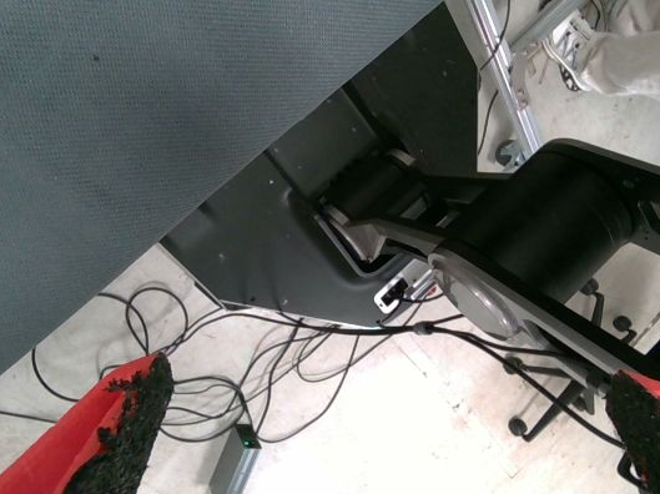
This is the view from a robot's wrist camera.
1. How far does the camera sit from point x=13, y=217?
[A] 12.2 cm
[B] 5.9 cm
A
2. Point x=24, y=220 is how far from point x=201, y=437?
[A] 538.4 cm
[B] 119.6 cm
[C] 56.4 cm
[D] 253.7 cm
B
3. Can you tell how much farther the camera is from point x=474, y=152 than from point x=64, y=157?
[A] 22.6 cm
[B] 42.0 cm
[C] 78.1 cm
C
4. i need the depth for point x=201, y=437
[A] 62.7 cm
[B] 119.2 cm
B
5. Tell me if point x=432, y=398 is beyond 300 cm from the camera.
[A] No
[B] Yes
A
6. Estimate, in the real 3D scene, the distance from point x=432, y=398 to point x=64, y=157.
[A] 85.3 cm
[B] 147.7 cm
[C] 28.4 cm
[D] 49.3 cm
B
